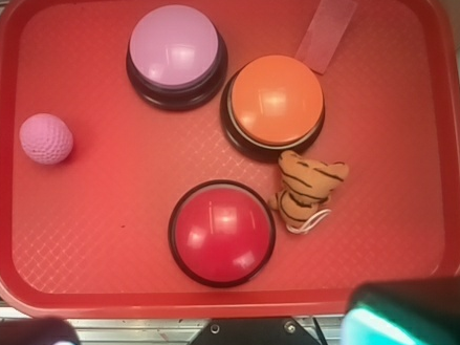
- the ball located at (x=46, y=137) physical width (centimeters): 4
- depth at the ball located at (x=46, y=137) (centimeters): 27
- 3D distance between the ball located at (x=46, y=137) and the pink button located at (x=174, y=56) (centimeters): 12
